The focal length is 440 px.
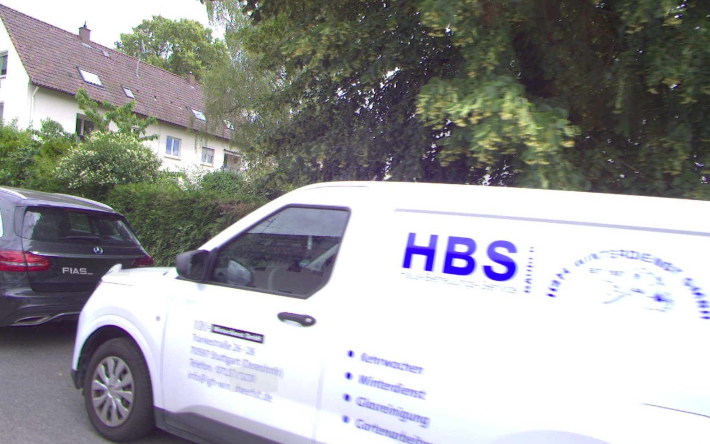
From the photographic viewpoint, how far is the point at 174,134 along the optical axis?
3197 centimetres

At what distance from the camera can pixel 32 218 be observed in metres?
4.19

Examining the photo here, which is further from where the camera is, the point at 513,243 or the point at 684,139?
the point at 684,139

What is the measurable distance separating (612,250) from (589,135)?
8.28 ft

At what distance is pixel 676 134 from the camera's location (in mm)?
3417

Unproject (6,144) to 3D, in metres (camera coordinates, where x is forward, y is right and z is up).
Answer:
(13.26, -10.08, 2.16)

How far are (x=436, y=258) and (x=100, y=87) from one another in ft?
103

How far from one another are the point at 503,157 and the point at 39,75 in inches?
1110

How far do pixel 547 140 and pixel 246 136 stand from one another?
26563 millimetres

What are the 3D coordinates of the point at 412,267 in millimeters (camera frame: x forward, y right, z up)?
(2082, 273, -208)

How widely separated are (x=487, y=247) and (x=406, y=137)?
249cm

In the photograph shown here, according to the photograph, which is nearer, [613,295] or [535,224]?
[613,295]

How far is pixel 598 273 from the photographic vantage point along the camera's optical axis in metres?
1.75

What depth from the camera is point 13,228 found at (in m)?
4.14

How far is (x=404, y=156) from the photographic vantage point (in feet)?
16.3

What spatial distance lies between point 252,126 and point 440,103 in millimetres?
24799

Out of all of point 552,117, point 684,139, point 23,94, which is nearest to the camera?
point 552,117

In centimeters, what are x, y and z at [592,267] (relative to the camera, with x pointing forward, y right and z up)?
(176, 96, -17)

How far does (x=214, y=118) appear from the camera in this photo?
2340cm

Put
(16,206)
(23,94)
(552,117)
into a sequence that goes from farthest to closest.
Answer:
(23,94), (16,206), (552,117)

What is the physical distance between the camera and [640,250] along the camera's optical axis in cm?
171

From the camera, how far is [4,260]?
3942 millimetres
